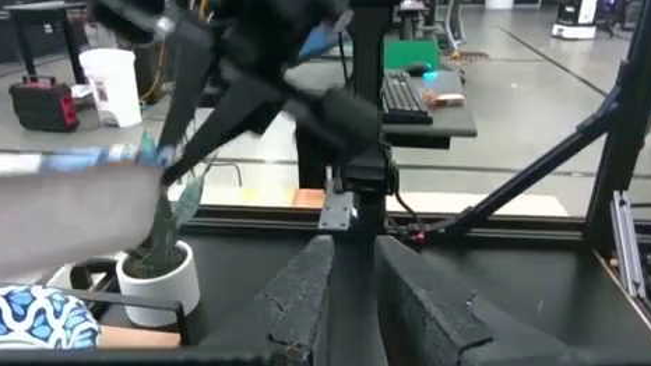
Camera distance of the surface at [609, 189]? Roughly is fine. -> Approximately 27 inches.
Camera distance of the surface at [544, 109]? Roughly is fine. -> Approximately 160 inches.
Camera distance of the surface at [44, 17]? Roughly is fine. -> Approximately 164 inches.
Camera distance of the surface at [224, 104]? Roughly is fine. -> Approximately 10 inches.
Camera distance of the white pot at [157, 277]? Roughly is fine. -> Approximately 22 inches.
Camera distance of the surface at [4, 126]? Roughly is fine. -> Approximately 156 inches.
